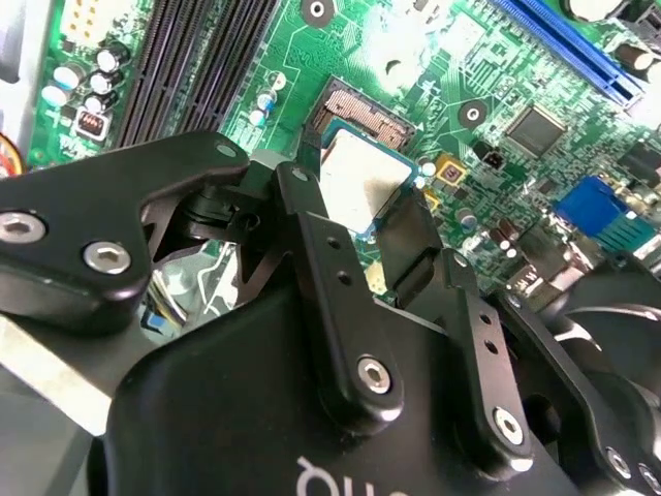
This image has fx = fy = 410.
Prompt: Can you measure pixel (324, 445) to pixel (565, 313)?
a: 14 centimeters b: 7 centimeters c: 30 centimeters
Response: a

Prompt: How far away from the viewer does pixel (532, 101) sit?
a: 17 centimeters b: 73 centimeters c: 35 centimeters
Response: a

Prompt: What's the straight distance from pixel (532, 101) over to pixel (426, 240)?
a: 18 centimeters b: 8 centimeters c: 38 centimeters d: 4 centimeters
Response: b

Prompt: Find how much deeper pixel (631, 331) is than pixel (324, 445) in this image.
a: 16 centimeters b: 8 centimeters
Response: b

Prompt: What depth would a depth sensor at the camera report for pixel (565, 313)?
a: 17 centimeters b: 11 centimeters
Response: a

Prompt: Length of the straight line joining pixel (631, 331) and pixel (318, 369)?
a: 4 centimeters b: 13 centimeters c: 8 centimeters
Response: b

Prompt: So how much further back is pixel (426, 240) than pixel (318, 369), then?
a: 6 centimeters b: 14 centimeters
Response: a

